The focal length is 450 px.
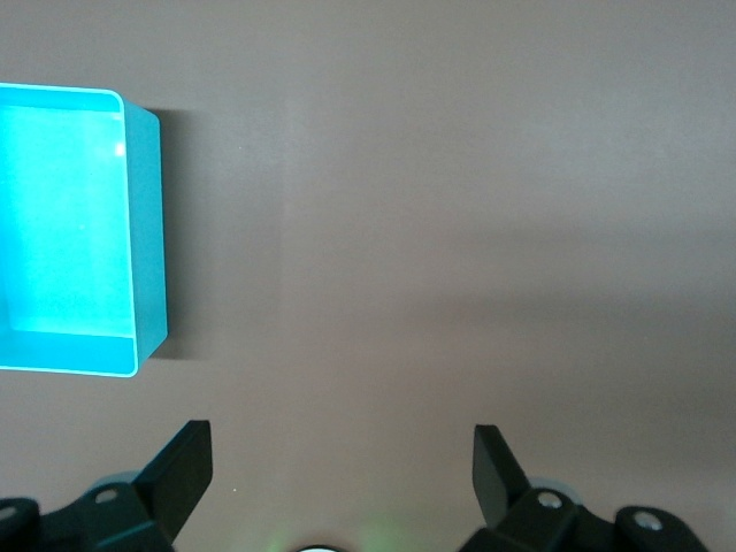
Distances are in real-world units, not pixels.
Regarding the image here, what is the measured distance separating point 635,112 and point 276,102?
1.467 feet

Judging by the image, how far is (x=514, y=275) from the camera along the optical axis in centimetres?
59.6

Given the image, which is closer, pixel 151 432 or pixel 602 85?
pixel 602 85

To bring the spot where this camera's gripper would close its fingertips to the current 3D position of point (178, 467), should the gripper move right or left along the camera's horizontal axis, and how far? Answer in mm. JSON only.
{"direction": "left", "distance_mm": 45}

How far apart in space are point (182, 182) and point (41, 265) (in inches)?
9.07

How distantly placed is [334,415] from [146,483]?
54.7 centimetres

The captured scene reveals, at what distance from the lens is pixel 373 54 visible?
53.9cm

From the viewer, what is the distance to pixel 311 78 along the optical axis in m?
0.546

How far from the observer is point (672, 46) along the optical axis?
1.753 feet

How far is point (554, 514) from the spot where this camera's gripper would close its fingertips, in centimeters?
8.3

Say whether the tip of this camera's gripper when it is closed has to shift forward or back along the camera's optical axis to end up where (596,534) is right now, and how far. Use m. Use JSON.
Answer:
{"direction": "back", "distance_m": 0.064}

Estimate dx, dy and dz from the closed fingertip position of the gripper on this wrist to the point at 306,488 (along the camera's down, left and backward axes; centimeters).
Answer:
(25.0, 8.8, -50.5)

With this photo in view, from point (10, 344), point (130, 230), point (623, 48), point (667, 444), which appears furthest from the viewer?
point (667, 444)

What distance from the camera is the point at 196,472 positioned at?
0.139m

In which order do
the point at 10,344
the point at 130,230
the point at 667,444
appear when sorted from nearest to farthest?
the point at 130,230 → the point at 10,344 → the point at 667,444

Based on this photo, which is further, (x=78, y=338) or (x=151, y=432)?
(x=151, y=432)

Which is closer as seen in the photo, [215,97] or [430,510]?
[215,97]

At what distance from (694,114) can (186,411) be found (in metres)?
0.784

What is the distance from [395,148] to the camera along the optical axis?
56.3 cm

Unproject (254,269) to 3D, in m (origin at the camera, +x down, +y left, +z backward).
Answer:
(-0.015, 0.157, -0.598)

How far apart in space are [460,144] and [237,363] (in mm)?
423

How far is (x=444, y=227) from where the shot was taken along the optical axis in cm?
58.3

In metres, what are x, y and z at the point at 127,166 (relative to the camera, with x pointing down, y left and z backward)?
(-0.123, 0.262, -0.475)

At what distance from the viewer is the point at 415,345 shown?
24.35 inches

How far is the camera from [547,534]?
0.093m

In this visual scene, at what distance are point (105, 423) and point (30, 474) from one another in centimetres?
14.9

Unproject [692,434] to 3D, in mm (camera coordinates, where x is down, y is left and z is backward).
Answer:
(223, -468, -644)
